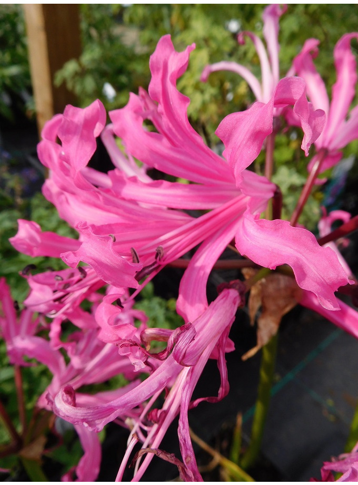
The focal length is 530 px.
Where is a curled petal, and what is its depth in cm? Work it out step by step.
Position in the image: (292, 253)
Edges: (241, 222), (343, 285)
Apparent size = √((343 − 241)² + (285 − 222)²) = 120 px
Real size ≈ 2.6 cm
Distance from the camera = focal length × real size / apparent size = 530 × 2.6 / 120 = 11.5 cm
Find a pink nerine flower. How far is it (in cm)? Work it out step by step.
Position in the image: (162, 202)
Edges: (39, 154), (334, 254)
Apparent size = √((334 − 39)² + (254 − 154)²) = 311 px
Real size ≈ 8.3 cm
Distance from the camera = focal length × real size / apparent size = 530 × 8.3 / 311 = 14.1 cm
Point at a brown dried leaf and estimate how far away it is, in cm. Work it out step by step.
Position in the image: (270, 304)
Edges: (248, 358), (280, 273)
Apparent size = √((280 − 248)² + (358 − 273)²) = 91 px
Real size ≈ 2.7 cm
Distance from the camera = focal length × real size / apparent size = 530 × 2.7 / 91 = 15.7 cm
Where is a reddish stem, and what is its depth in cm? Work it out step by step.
Position in the image: (308, 186)
Edges: (291, 225), (324, 149)
Apparent size = √((324 − 291)² + (225 − 149)²) = 83 px
Real size ≈ 2.6 cm
Distance from the camera = focal length × real size / apparent size = 530 × 2.6 / 83 = 16.6 cm
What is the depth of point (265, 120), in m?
0.12
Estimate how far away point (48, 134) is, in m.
0.15
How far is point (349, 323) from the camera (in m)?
0.15
